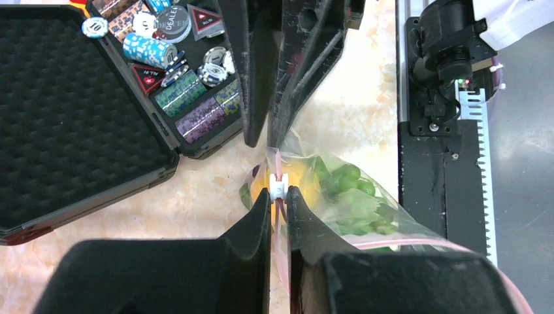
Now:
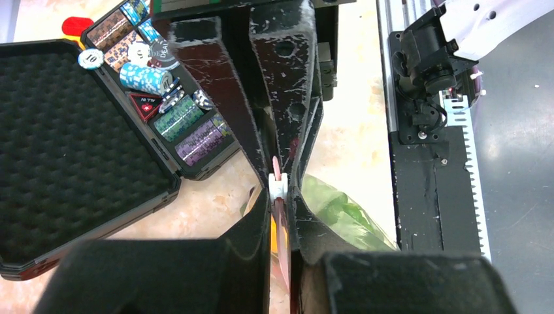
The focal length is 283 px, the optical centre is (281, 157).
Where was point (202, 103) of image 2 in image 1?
[206, 79]
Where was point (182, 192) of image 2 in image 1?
[180, 170]
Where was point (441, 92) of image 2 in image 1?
[457, 83]
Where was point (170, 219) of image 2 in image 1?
[166, 197]
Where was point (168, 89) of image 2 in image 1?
[171, 63]
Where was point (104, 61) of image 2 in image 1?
[108, 31]
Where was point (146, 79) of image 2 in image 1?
[149, 50]
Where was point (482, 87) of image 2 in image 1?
[502, 80]
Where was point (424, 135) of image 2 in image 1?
[435, 127]
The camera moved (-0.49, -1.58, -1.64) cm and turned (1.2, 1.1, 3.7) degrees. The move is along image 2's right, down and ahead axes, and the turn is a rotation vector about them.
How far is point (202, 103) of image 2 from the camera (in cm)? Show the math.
Match in image 1: (206, 79)
Lens distortion: small
With the camera's turn undone = (206, 79) rotated by (-1.2, -1.1, -3.7) degrees = (196, 90)
Disparity in y = 90 - 103 = -13 px
Pixels from centre = 90 - 157 = -67 px
Depth = (focal length × move down - pixels from centre × move ahead) / disparity = (283 × (-1.58) - (-67) × (-1.64)) / (-13) = (-447.14 - 109.88) / (-13) = -557.02 / (-13) = 42.8 cm
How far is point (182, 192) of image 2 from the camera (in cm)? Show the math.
Match in image 1: (180, 170)
Lens distortion: small
With the camera's turn undone = (180, 170) rotated by (-1.2, -1.1, -3.7) degrees = (175, 183)
Disparity in y = 183 - 192 = -9 px, too small to triangulate
Estimated depth ≈ 46.8 cm
